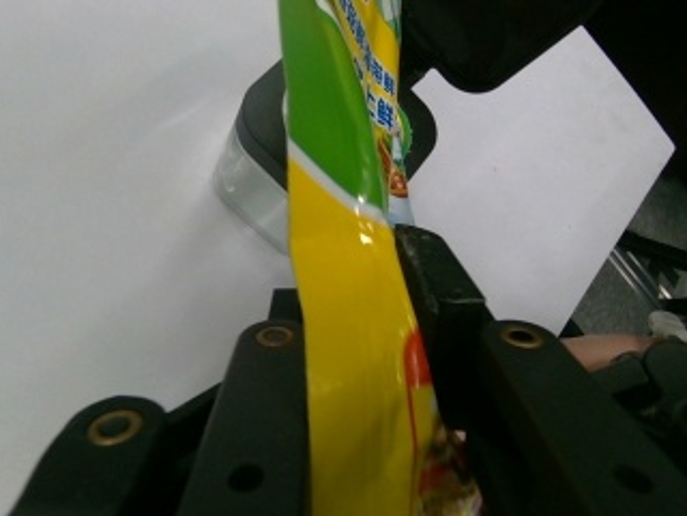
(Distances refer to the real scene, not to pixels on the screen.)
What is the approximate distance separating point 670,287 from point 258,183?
5.331 ft

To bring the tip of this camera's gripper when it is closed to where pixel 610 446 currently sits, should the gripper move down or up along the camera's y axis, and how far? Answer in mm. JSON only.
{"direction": "down", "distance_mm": 19}

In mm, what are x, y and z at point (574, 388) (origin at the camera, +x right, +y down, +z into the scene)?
(31, 17, 63)

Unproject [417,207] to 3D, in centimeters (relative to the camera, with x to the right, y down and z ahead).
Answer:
(4.7, -3.3, 30.4)

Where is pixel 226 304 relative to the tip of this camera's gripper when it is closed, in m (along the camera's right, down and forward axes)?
(-0.067, 0.022, 0.132)

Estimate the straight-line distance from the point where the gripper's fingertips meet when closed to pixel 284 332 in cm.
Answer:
3.9

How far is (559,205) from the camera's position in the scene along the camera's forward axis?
35.4 cm

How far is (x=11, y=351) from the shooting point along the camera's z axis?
201mm

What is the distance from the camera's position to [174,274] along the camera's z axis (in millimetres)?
235

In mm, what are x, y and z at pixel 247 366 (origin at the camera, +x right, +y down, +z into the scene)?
(-14, 16, 68)

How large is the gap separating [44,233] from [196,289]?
7.6 cm

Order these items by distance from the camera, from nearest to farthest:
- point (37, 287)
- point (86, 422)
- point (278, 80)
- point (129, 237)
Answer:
1. point (86, 422)
2. point (278, 80)
3. point (37, 287)
4. point (129, 237)

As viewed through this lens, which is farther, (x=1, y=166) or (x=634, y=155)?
(x=634, y=155)

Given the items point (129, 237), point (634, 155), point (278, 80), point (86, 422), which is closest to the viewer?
point (86, 422)

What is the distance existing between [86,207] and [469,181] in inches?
9.33

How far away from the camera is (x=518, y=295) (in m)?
0.325

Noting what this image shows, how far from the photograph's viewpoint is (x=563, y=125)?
37.1 centimetres

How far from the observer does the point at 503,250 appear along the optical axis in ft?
1.070

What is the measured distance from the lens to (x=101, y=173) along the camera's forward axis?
0.753ft

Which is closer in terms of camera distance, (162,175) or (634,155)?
(162,175)

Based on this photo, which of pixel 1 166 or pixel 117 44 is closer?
pixel 1 166

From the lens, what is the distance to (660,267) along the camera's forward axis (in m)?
1.447

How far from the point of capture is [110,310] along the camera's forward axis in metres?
0.220

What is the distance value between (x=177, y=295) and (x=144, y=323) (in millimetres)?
21

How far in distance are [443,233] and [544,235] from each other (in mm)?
88

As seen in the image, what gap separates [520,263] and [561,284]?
0.039 metres

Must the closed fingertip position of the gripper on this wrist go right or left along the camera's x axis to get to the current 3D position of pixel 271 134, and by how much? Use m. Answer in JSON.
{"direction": "left", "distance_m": 0.033}
